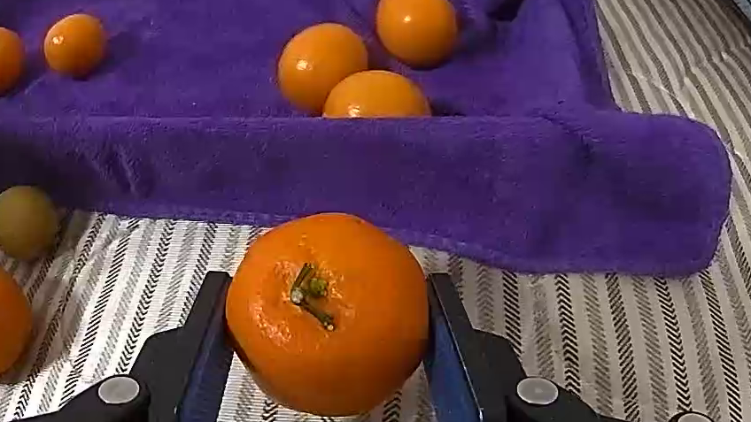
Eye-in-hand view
In the real world, how wide is the orange at 334,355?
3.9 cm

What depth would a depth sensor at the camera report for the orange at 334,355?
9.2 cm

Could you work out the distance between the orange at 334,355 and the purple towel at 526,171?
7.6 cm

